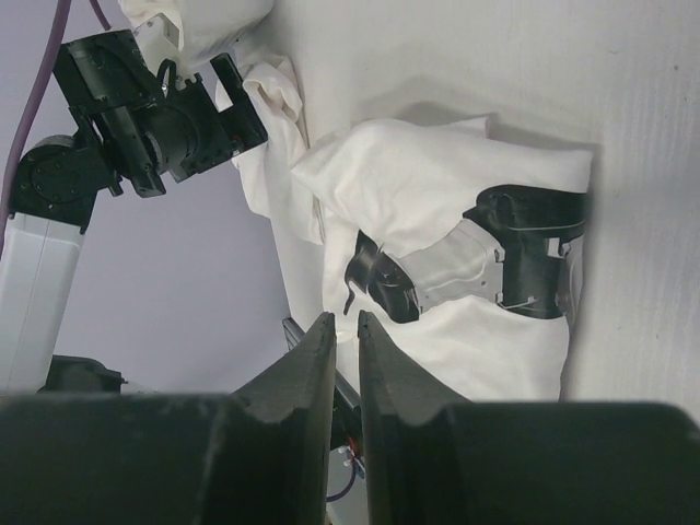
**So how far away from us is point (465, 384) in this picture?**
Around 27.6 centimeters.

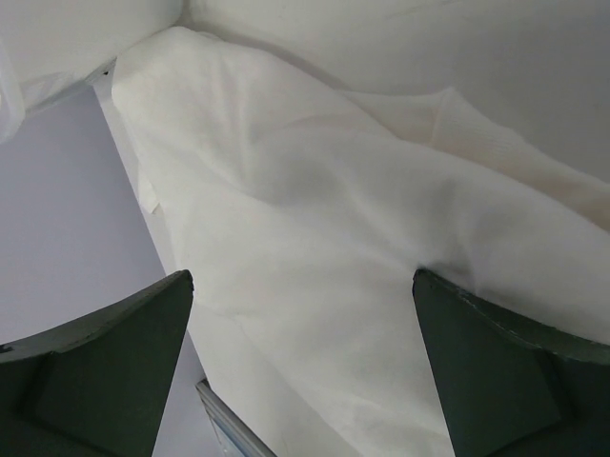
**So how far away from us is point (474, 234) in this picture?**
Around 11.9 centimeters.

